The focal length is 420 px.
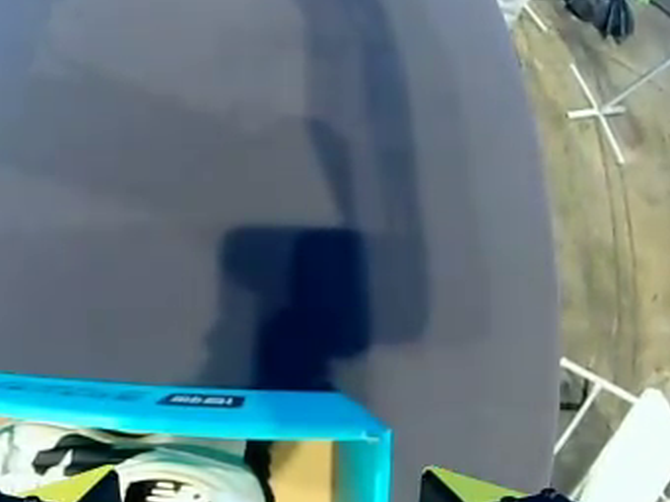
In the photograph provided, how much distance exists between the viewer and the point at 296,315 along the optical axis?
0.350 metres

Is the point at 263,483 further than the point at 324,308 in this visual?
No

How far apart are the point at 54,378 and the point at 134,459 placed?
139 mm

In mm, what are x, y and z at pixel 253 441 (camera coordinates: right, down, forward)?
(-66, 159, 317)

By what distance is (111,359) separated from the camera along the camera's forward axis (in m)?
0.317

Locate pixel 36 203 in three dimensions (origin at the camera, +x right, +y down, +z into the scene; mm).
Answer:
(-290, -59, 336)

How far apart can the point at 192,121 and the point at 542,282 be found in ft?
1.261

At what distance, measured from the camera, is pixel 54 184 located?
1.124ft

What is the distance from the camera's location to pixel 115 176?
0.353 meters

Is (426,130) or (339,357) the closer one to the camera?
(339,357)

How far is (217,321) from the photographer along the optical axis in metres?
0.339

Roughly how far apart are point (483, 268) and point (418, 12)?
1.047ft

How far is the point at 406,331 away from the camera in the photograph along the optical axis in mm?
362

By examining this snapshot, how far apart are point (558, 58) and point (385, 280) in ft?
5.730

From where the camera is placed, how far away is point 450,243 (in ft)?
1.269

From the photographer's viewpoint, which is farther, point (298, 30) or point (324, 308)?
point (298, 30)

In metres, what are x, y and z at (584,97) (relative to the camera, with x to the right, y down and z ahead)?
(1.091, -0.699, 1.489)

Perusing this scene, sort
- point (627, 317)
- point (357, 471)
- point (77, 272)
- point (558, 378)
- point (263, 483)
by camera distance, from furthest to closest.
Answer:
point (627, 317) > point (558, 378) > point (77, 272) > point (263, 483) > point (357, 471)

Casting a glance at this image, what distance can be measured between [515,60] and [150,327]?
0.520 metres

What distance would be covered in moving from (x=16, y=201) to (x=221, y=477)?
0.338 m

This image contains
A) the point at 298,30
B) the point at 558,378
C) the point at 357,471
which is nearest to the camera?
the point at 357,471

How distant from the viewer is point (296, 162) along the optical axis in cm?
38.1

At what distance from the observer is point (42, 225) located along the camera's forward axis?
0.332 meters
